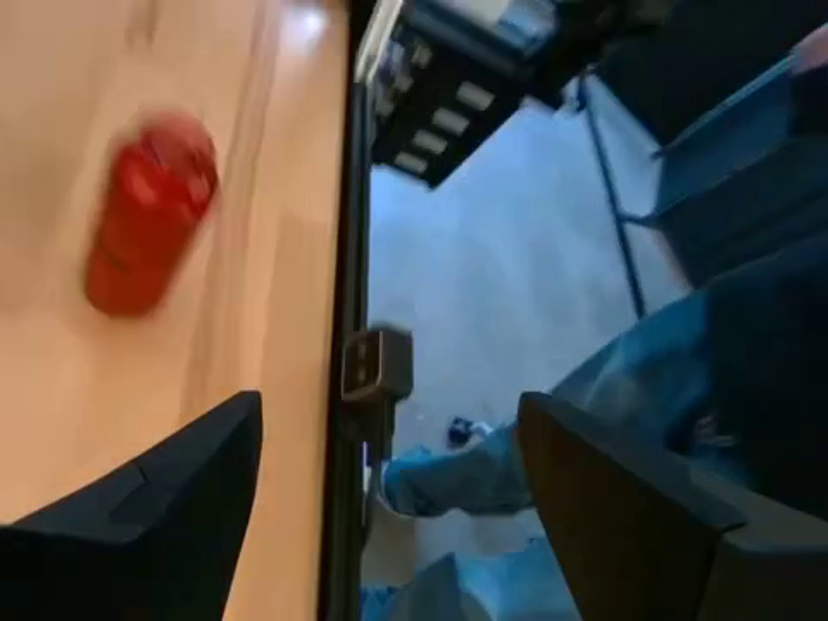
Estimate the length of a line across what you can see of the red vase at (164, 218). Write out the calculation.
Real span ≈ 5.0 cm
Endpoints: (102, 203), (198, 227)
Span in the image = √((198 - 102)² + (227 - 203)²) = 99 px
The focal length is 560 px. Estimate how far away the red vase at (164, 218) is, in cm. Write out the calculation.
Distance = focal length × real span / span in the image = 560 × 5.0 / 99 = 28.3 cm
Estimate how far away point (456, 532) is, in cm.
126.1
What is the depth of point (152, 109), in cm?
42.5
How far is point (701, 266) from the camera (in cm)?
267.9
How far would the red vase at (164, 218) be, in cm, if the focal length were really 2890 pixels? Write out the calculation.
Distance = focal length × real span / span in the image = 2890 × 5.0 / 99 = 146.0 cm
